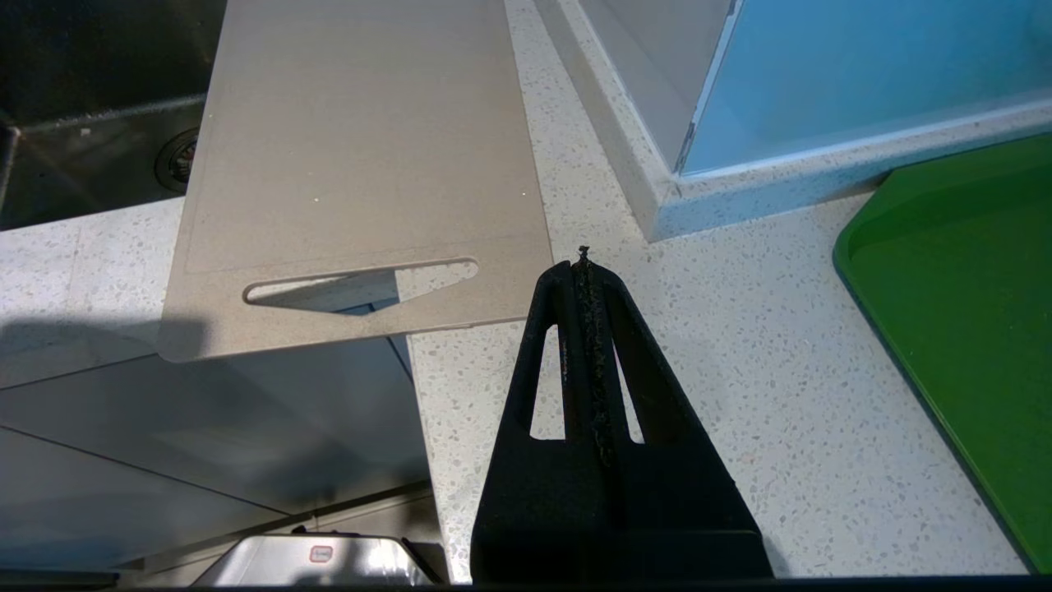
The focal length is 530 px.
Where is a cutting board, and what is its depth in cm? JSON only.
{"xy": [362, 164], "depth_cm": 39.9}
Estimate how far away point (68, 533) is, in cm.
68.0
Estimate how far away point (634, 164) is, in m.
0.361
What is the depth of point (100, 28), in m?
0.616
